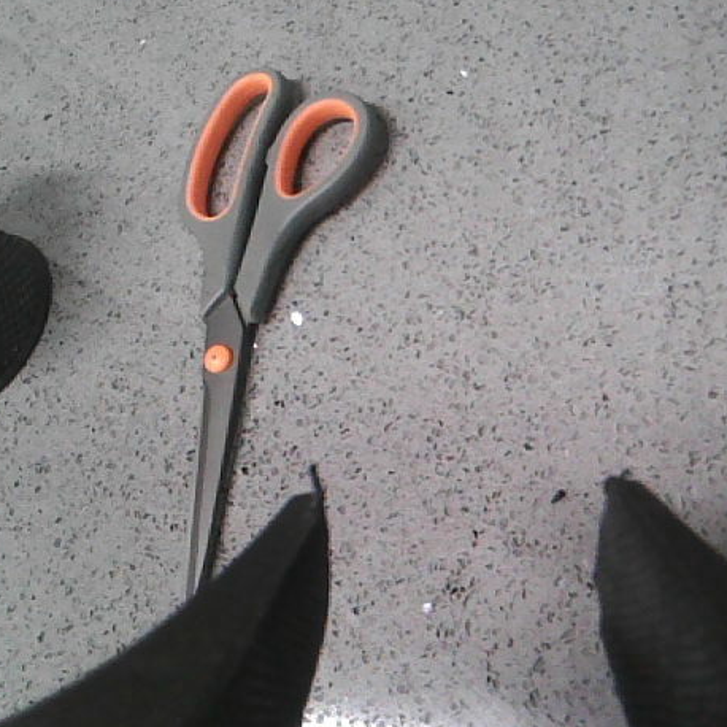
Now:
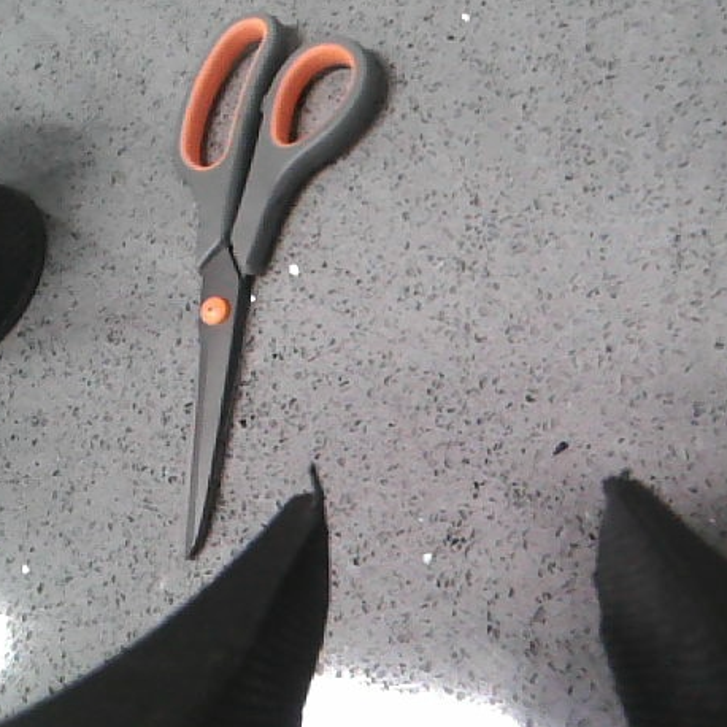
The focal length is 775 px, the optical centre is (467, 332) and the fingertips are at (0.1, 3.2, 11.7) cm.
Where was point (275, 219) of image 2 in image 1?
[278, 268]
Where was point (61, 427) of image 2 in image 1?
[64, 474]
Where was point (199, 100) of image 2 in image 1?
[205, 152]
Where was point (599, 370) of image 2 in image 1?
[596, 418]
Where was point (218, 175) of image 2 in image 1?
[223, 225]
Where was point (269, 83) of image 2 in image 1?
[273, 136]
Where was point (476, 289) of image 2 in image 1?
[475, 337]
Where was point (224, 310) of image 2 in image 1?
[228, 358]
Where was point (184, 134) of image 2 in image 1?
[191, 184]
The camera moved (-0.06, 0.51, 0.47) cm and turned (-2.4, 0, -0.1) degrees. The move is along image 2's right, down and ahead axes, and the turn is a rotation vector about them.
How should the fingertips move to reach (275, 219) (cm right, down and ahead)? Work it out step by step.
In image 1: (278, 268)
Lens distortion: small
Corrected for the turn = (278, 268) rotated by (2.4, 0, 0.1) degrees = (277, 235)
Disparity in y = 235 - 219 = 16 px
Pixels from centre = 235 - 332 = -97 px
Depth = (focal length × move down - pixels from centre × move ahead) / disparity = (775 × 0.51 - (-97) × 0.47) / 16 = (395.25 - (-45.59)) / 16 = 440.84 / 16 = 27.6 cm
Right of the camera = (x - centre x) × depth / focal length = (275 - 467) × 27.6 / 775 = -6.8 cm
Down from the camera = (y - centre y) × depth / focal length = (219 - 332) × 27.6 / 775 = -4.0 cm
From the fingertips = (right, down, depth) - fingertips = (-6.8, -4.0, 27.6) - (0.1, 3.2, 11.7) = (-6.9, -7.2, 15.9) cm
Between the fingers? no
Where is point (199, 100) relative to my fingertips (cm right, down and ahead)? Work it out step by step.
In image 1: (205, 152)
Lens distortion: small
Corrected for the turn = (205, 152) rotated by (2.4, 0, 0.1) degrees = (203, 117)
Disparity in y = 117 - 100 = 17 px
Pixels from centre = 117 - 332 = -215 px
Depth = (focal length × move down - pixels from centre × move ahead) / disparity = (775 × 0.51 - (-215) × 0.47) / 17 = (395.25 - (-101.05)) / 17 = 496.3 / 17 = 29.2 cm
Right of the camera = (x - centre x) × depth / focal length = (199 - 467) × 29.2 / 775 = -10.1 cm
Down from the camera = (y - centre y) × depth / focal length = (100 - 332) × 29.2 / 775 = -8.7 cm
From the fingertips = (right, down, depth) - fingertips = (-10.1, -8.7, 29.2) - (0.1, 3.2, 11.7) = (-10.2, -11.9, 17.5) cm
Between the fingers? no
